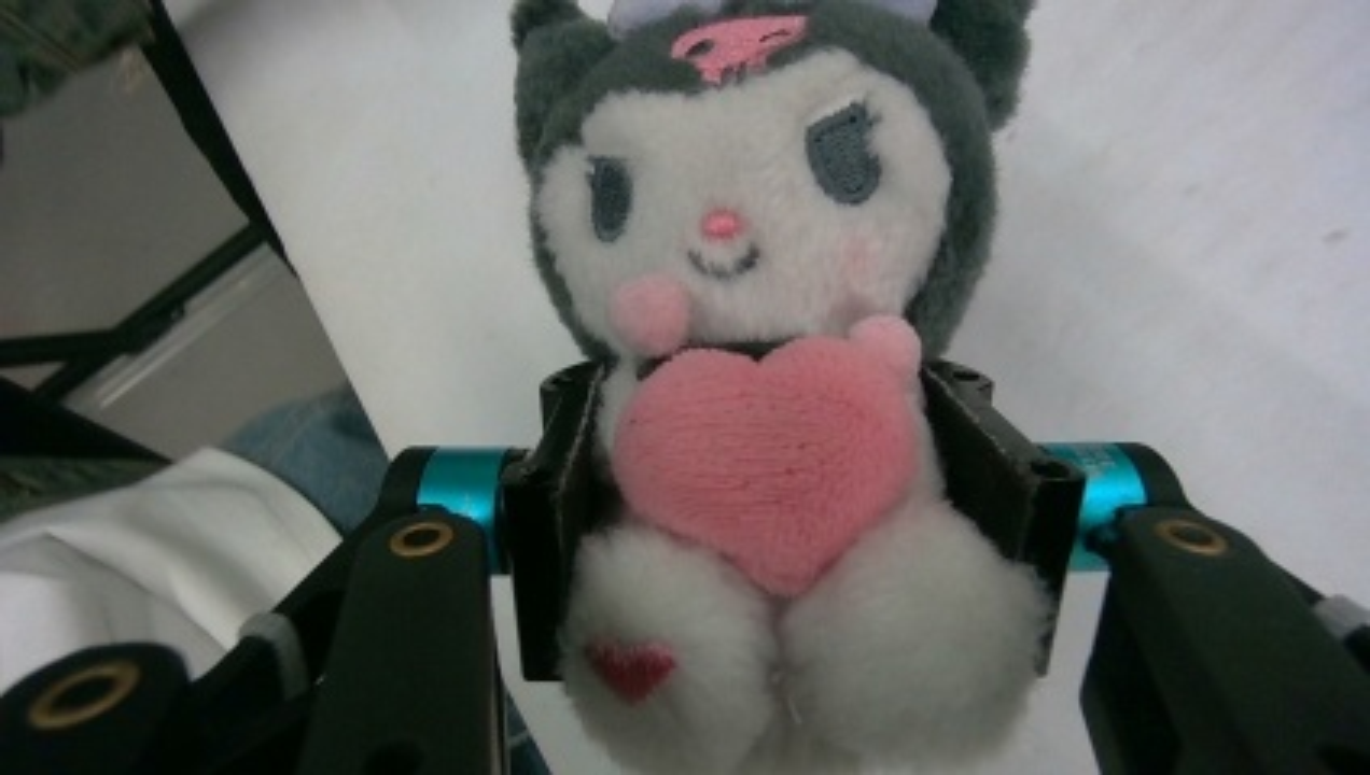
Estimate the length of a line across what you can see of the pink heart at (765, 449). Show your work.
Real span: about 2.5 cm
Edge pixels: (711, 546), (827, 341)
Apparent span = sqrt((827 - 711)^2 + (546 - 341)^2) = 236 px
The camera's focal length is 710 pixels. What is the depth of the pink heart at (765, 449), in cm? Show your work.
Distance = focal length * real span / apparent span = 710 * 2.5 / 236 = 7.5 cm
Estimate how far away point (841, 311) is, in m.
0.086
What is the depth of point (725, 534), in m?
0.074
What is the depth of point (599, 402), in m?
0.096
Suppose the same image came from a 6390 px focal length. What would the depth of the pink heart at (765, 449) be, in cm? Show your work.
Distance = focal length * real span / apparent span = 6390 * 2.5 / 236 = 67.7 cm
